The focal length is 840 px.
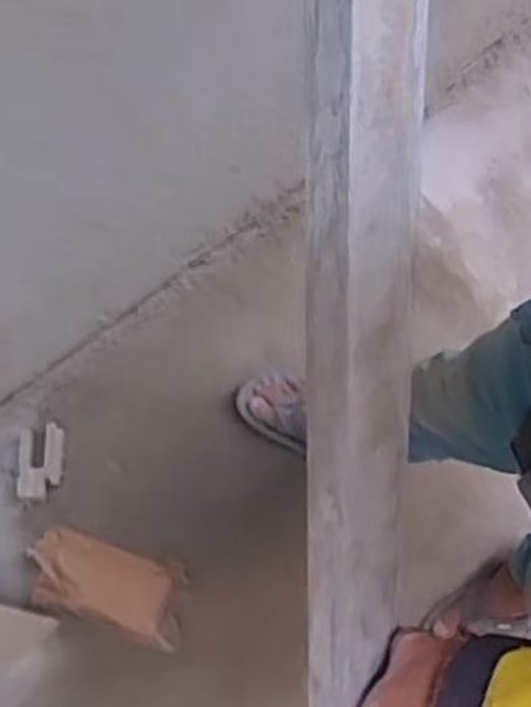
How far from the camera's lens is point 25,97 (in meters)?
0.856

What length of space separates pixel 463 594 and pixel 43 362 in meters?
0.722

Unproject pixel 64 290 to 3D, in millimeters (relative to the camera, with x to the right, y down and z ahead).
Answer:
(-280, -97, 1223)

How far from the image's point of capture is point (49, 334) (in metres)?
1.281

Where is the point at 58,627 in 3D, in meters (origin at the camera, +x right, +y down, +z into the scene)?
(-0.293, 0.388, 1.344)

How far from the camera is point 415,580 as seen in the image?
1.323m

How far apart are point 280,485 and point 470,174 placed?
0.671m

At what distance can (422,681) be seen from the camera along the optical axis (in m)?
0.522

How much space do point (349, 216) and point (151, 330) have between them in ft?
3.666

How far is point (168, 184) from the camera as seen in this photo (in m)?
1.170

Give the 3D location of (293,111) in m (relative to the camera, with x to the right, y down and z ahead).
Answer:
(0.042, -0.358, 1.189)

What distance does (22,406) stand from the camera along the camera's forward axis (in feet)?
4.682

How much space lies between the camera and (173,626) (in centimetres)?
131.5

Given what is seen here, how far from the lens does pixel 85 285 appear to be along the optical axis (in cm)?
124.5

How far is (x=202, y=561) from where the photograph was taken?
1.372 metres
